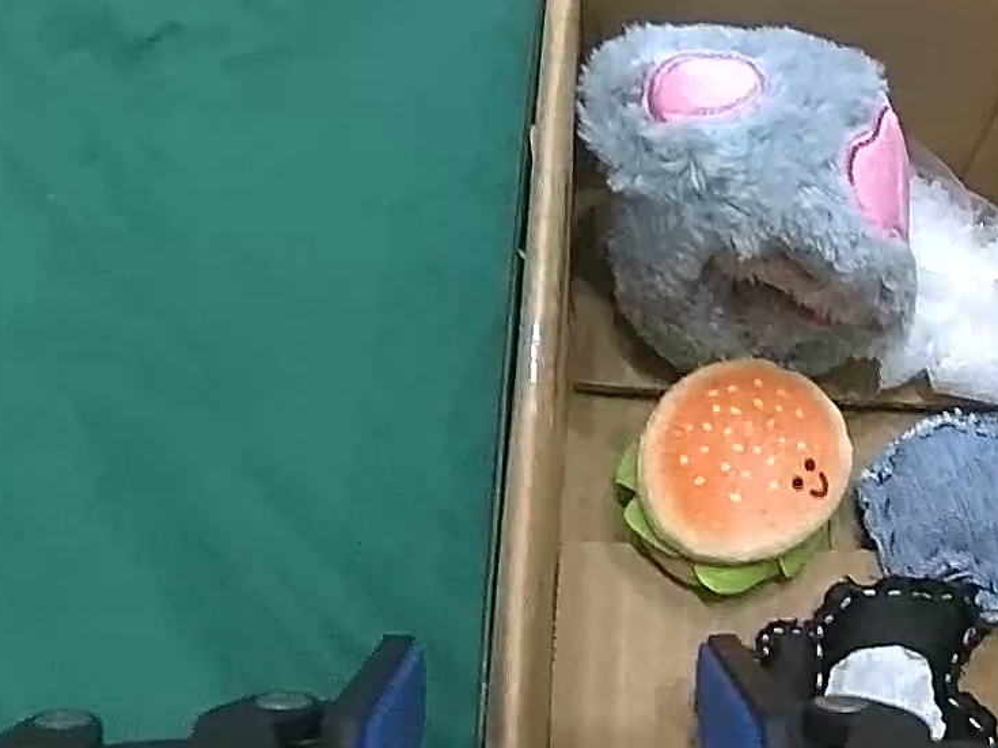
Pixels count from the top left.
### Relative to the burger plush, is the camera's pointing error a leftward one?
yes

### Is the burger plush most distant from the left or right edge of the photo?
left

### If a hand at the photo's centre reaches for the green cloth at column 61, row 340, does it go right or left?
left

